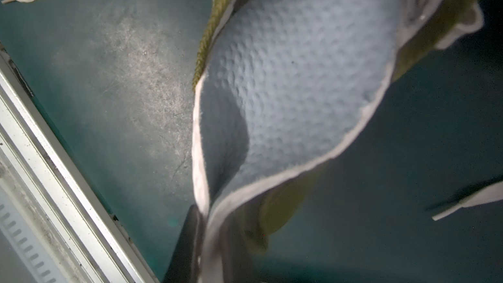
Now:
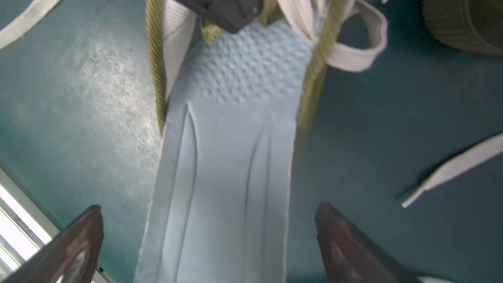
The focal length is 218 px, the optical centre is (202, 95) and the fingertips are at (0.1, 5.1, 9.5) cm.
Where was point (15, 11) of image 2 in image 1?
out of view
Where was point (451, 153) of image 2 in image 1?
out of view
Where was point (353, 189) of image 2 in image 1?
[380, 191]
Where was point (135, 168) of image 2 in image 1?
[159, 129]
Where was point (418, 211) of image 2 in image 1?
[448, 227]
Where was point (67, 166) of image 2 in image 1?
[96, 116]
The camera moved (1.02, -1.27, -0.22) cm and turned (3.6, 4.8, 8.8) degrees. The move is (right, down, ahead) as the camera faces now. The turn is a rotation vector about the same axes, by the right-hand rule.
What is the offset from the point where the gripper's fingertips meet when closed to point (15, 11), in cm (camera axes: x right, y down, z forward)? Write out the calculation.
Same point in image 1: out of view, so can't triangulate
Estimated depth: about 18.9 cm
Right of the camera: about -16.3 cm
Down from the camera: about -6.8 cm
Offset = (right, down, depth) - fingertips = (-16.3, -6.8, 18.9) - (0.1, 5.1, 9.5) = (-16.4, -11.9, 9.4) cm
Would closing now pinch that exact spot? no
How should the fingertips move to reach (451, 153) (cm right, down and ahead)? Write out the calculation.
Same point in image 1: out of view, so can't triangulate
Estimated depth: about 17.2 cm
Right of the camera: about 19.7 cm
Down from the camera: about 4.3 cm
Offset = (right, down, depth) - fingertips = (19.7, 4.3, 17.2) - (0.1, 5.1, 9.5) = (19.6, -0.8, 7.7) cm
Would closing now pinch that exact spot? no
